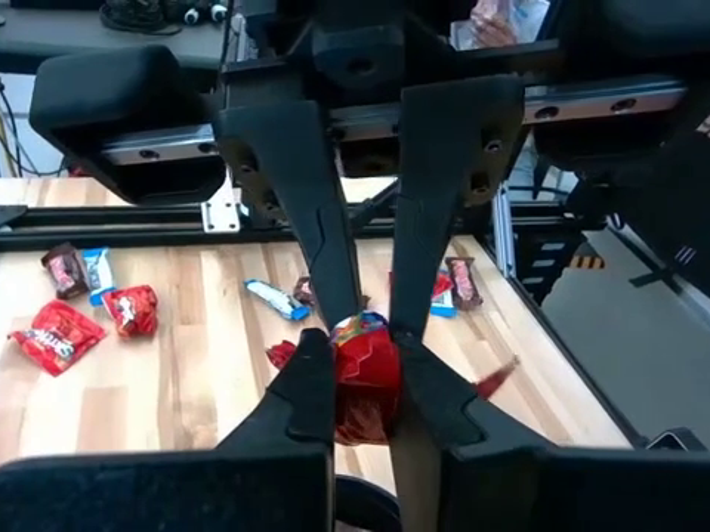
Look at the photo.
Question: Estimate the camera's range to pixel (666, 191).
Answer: The picture puts pixel (666, 191) at a depth of 248.0 cm.

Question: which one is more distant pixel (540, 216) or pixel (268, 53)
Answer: Of the two, pixel (540, 216) and pixel (268, 53), the farther is pixel (540, 216).

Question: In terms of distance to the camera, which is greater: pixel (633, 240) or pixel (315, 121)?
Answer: Measured from the camera, the farther of pixel (633, 240) and pixel (315, 121) is pixel (633, 240).

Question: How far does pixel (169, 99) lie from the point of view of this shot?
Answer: In camera coordinates, pixel (169, 99) has a depth of 13.6 cm.

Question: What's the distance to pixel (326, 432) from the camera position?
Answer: Pixel (326, 432) is at a depth of 6.2 cm.

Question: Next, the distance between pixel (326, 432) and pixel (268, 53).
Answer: As the crow flies, pixel (326, 432) to pixel (268, 53) is 10.4 cm.

